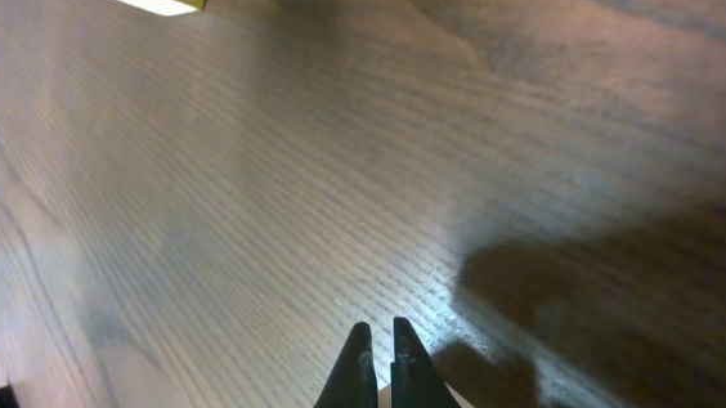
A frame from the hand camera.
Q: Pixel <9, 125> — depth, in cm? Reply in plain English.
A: About 37.6 cm from the camera.
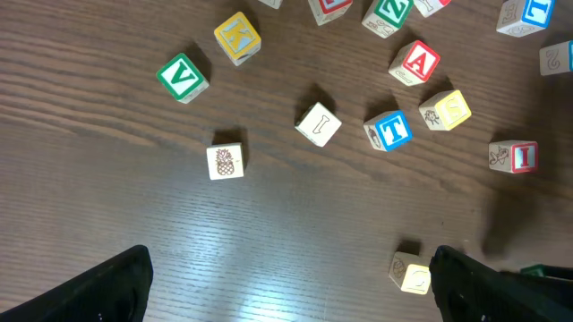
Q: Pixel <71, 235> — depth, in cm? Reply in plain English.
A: About 28.2 cm from the camera.
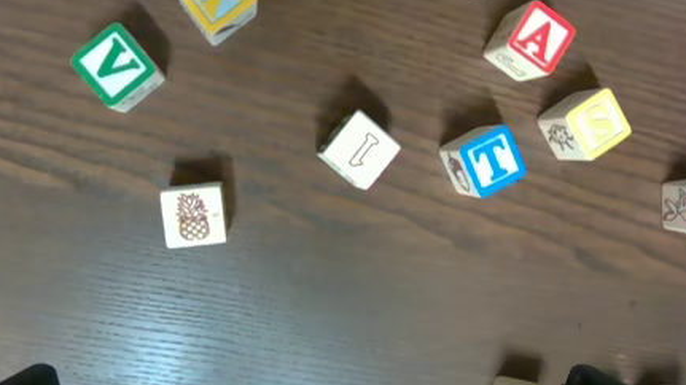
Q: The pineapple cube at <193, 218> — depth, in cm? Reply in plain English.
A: About 25.6 cm from the camera.
